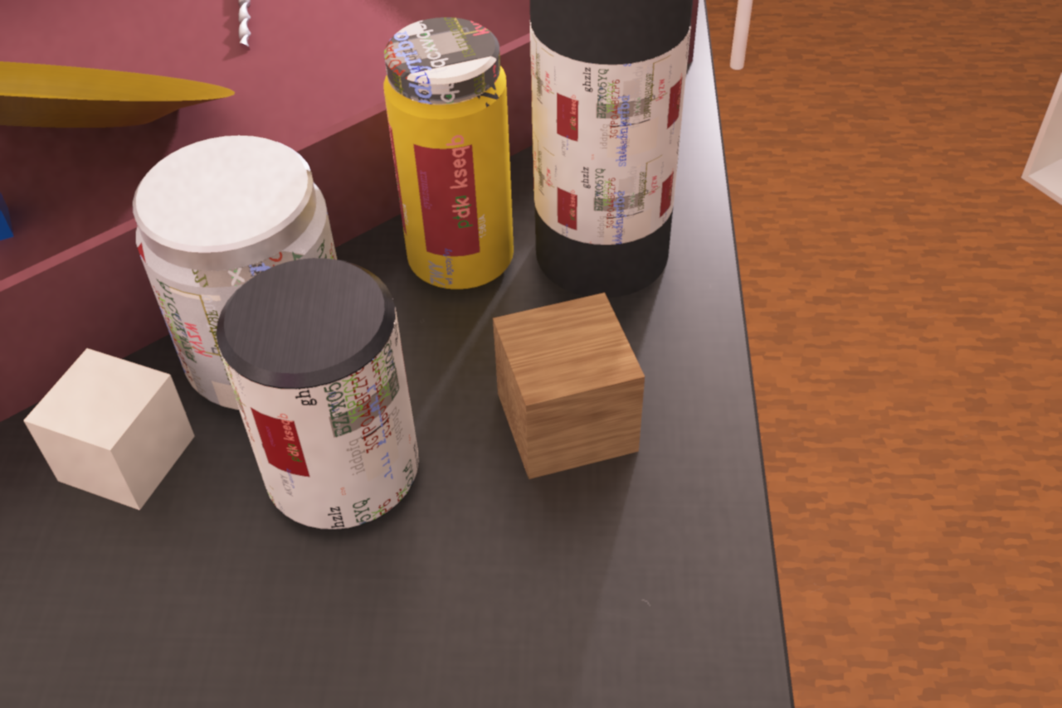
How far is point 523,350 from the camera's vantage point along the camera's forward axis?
20.66 inches

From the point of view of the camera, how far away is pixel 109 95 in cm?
73.5

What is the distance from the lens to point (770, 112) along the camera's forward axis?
88.58 inches

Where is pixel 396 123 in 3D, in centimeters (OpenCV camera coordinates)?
(-6.6, -11.2, 55.4)

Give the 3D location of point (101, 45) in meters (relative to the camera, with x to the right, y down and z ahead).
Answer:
(-0.301, -0.217, 0.796)

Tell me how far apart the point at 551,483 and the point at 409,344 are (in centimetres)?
11.8

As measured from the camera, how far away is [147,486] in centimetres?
53.8

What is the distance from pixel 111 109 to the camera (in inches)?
23.71

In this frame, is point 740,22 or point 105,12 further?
point 740,22

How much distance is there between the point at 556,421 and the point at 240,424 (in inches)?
6.56

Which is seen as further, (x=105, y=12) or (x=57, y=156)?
(x=105, y=12)

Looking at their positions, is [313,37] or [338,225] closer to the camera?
[338,225]

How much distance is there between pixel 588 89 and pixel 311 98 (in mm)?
286

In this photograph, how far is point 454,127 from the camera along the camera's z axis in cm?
54.2

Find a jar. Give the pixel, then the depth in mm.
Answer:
(222,237), 496 mm

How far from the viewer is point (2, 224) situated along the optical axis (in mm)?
655

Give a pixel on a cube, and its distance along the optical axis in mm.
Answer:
(568,385), 510 mm

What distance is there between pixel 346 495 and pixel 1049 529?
1371 mm

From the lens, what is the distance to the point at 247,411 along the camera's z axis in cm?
47.5
